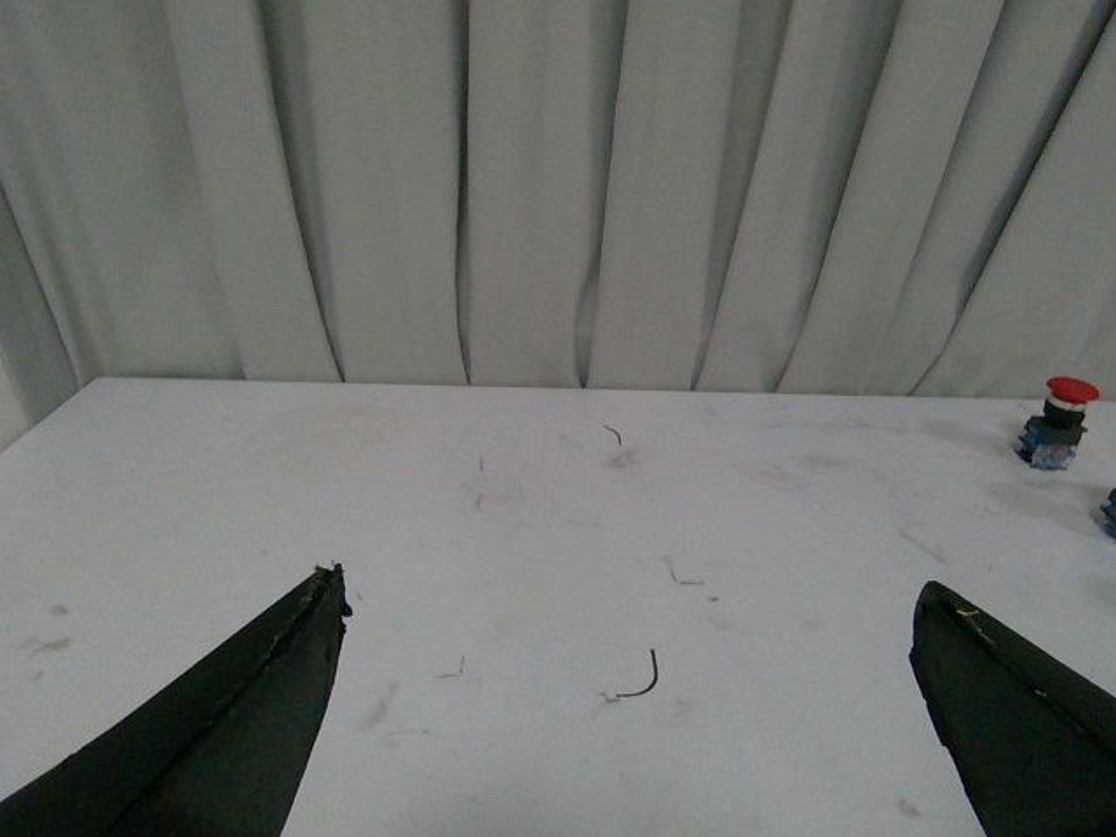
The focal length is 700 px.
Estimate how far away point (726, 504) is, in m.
0.546
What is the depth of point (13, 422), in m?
0.590
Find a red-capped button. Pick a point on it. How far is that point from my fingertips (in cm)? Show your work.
Where the fingertips would meet: pixel (619, 575), depth ≈ 10.2 cm
Red-capped button: pixel (1071, 391), depth ≈ 57.4 cm
Ahead = object depth - fingertip depth = 57.4 - 10.2 = 47.2 cm
Right of the fingertips ≈ 41.9 cm
Down from the fingertips ≈ -5.3 cm
Straight-line distance = √(ahead² + right² + down²) = √(47.2² + 41.9² + (-5.3)²) = 63.3 cm
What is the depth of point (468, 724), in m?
0.369
